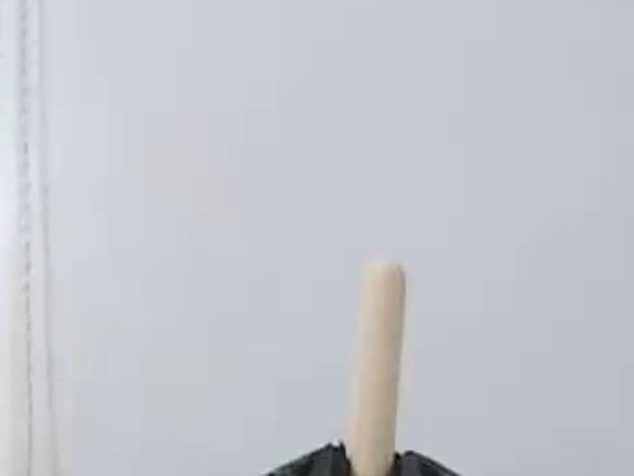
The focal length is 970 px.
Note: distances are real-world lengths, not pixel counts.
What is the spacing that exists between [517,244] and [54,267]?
302 mm

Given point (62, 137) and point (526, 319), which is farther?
point (62, 137)

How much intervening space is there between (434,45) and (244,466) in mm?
248

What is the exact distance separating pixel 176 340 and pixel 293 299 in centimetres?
8.6

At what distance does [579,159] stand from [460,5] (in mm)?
95

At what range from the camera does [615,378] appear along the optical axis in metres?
0.422

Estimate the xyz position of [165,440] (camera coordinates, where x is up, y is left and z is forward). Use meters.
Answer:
(-0.117, 0.087, 0.568)

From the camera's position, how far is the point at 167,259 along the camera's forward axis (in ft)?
1.823

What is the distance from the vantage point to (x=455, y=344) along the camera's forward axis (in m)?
0.461

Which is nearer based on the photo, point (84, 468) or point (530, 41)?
point (530, 41)

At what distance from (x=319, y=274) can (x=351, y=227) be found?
31 mm

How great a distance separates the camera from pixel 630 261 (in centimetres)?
41.4

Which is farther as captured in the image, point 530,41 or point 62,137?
point 62,137

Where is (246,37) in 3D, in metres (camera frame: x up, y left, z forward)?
(0.107, 0.037, 0.527)

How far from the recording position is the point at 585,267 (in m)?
0.426

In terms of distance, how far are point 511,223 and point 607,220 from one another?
4.5 centimetres

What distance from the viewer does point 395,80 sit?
0.475m

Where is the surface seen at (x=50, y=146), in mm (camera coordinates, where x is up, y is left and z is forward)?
(55, 160, 608)

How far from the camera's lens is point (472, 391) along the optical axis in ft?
1.505

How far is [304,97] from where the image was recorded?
1.660 feet

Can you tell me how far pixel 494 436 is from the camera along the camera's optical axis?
45.4 centimetres
